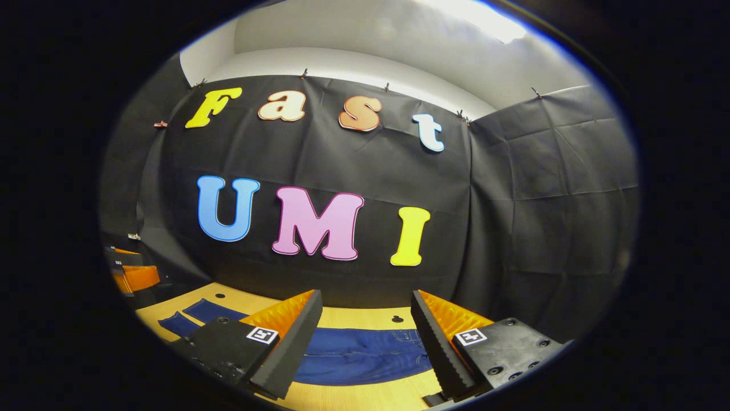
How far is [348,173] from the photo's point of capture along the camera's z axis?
73.9cm

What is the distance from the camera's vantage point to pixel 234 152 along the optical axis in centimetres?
63.3

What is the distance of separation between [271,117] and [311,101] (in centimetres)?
21.5

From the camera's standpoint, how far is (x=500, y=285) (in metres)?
0.655

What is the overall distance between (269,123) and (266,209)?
1.498 ft

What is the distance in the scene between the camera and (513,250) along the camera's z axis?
64.6 cm

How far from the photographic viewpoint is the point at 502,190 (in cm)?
74.6

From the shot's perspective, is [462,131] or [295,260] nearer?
[295,260]

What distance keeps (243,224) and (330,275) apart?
44.3cm

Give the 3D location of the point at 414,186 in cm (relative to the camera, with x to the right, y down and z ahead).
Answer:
(22.4, -12.3, 81.0)

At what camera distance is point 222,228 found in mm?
610

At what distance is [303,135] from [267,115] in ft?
0.840

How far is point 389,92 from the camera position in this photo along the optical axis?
85.6cm

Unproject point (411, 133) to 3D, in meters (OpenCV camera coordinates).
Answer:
(0.233, -0.445, 0.838)

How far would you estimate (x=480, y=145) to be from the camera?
2.899ft

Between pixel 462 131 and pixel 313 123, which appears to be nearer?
pixel 313 123
